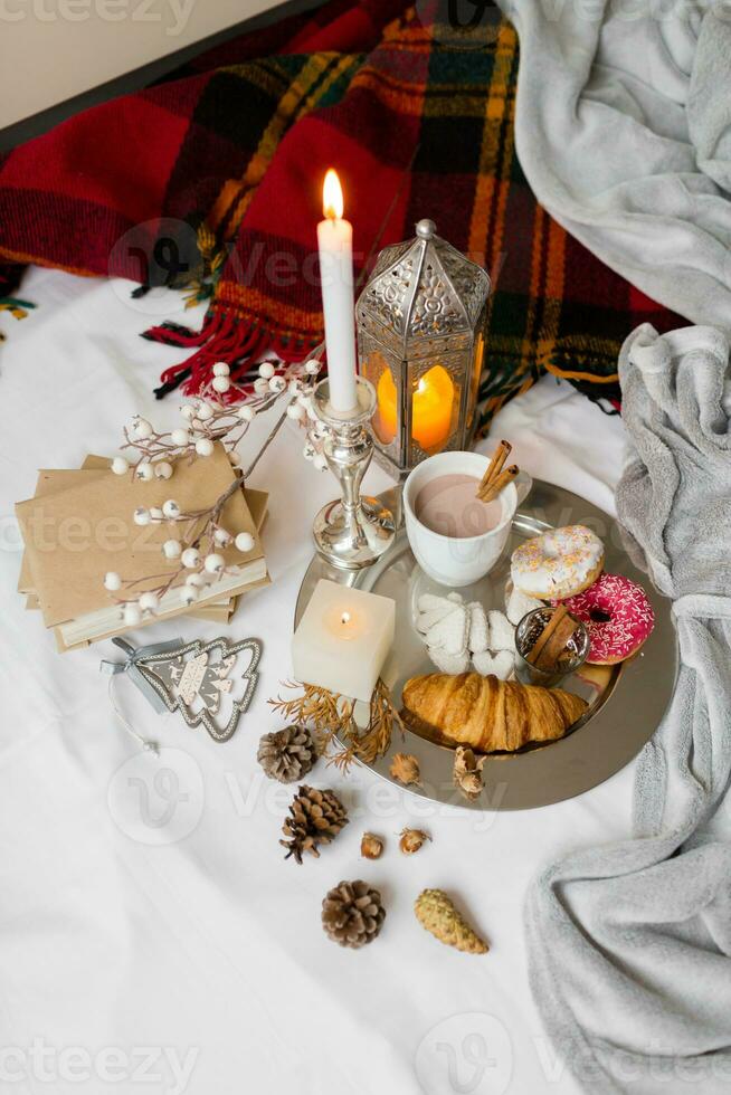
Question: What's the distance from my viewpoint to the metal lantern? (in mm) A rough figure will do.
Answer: 1074 millimetres

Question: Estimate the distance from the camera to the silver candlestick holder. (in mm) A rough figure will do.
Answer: 1046 millimetres

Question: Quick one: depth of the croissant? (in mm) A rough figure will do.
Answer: 1001 millimetres

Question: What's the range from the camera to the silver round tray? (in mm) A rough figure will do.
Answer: 1045 millimetres

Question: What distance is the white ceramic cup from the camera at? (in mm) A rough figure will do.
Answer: 1033 millimetres

